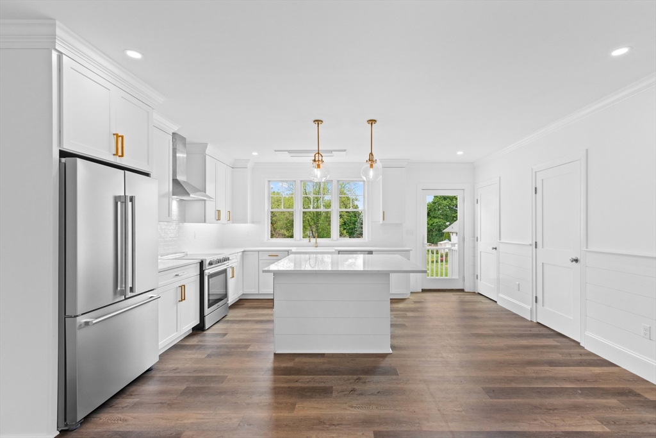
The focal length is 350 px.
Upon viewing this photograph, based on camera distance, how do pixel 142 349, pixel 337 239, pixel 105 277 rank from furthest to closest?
pixel 337 239, pixel 142 349, pixel 105 277

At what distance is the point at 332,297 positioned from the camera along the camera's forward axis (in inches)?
139

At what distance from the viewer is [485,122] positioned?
415 cm

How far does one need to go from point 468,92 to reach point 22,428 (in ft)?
13.5

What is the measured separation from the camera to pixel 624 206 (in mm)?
3207

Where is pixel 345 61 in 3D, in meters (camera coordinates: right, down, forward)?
(0.13, -1.17, 2.58)

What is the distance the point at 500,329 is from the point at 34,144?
4.89m

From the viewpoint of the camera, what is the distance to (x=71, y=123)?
7.34 feet

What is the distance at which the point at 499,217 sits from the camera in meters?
5.71

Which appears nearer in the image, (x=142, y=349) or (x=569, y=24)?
(x=569, y=24)

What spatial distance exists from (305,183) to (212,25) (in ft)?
15.7

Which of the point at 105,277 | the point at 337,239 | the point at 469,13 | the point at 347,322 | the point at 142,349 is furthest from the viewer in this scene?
the point at 337,239

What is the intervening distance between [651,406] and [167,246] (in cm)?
515

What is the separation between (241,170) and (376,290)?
4.00 metres

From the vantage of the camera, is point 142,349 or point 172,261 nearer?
point 142,349

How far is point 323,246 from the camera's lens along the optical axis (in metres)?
6.67

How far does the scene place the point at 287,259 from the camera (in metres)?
4.29

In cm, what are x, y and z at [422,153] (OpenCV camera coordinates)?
(162, -112, 595)

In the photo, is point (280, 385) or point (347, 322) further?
point (347, 322)

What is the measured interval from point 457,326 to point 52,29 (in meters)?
4.78

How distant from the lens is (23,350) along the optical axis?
83.2 inches

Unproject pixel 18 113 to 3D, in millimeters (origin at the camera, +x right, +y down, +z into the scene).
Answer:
(-1892, -643, 2121)

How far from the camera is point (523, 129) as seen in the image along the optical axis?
4465 mm
